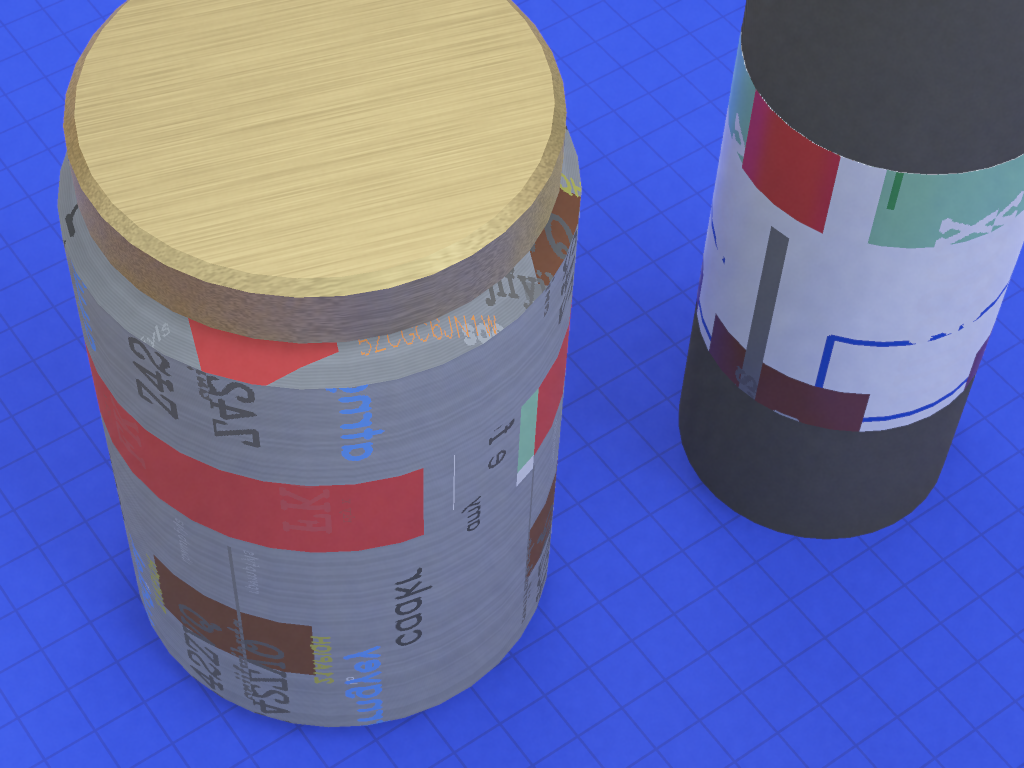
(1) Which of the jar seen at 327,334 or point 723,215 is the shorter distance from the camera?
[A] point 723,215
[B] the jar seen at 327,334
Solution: [B] the jar seen at 327,334
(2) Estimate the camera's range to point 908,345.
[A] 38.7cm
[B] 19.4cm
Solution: [A] 38.7cm
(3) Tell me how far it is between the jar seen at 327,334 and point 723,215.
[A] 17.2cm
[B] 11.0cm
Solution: [B] 11.0cm
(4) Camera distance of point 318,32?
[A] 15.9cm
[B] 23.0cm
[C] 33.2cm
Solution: [C] 33.2cm
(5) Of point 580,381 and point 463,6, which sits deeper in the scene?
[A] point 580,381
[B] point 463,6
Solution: [A] point 580,381
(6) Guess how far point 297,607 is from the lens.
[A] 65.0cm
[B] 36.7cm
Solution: [B] 36.7cm
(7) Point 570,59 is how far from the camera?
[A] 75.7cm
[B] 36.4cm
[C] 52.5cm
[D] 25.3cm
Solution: [C] 52.5cm
